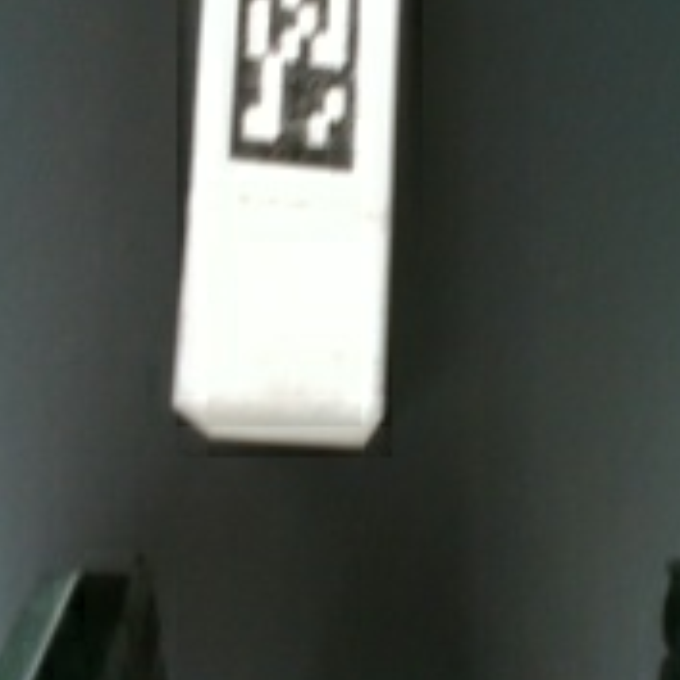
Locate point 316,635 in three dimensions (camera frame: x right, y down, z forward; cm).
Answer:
(-0.4, 3.1, 11.7)

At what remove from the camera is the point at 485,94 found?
5.09 inches

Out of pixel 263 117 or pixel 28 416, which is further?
pixel 28 416

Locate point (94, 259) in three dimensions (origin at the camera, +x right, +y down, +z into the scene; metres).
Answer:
(-0.049, -0.009, 0.123)

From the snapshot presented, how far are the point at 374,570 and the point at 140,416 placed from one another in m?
0.048

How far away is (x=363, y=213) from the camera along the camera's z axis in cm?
9.4

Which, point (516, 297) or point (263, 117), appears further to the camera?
point (516, 297)

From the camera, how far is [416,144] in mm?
128

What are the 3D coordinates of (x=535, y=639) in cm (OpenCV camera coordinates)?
(3.8, 3.3, 11.8)

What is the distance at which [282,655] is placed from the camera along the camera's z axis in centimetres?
11.6

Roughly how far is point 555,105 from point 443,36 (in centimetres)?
2.6

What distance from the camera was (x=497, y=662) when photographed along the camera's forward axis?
117mm

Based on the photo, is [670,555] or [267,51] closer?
[267,51]

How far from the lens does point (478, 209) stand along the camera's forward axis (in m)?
0.127

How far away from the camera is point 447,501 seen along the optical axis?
0.120 m

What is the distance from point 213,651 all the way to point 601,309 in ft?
0.285

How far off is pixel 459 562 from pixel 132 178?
7.9 cm

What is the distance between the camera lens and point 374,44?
0.320 ft

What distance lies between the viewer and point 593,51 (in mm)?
131

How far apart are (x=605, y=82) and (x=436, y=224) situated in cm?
4.3
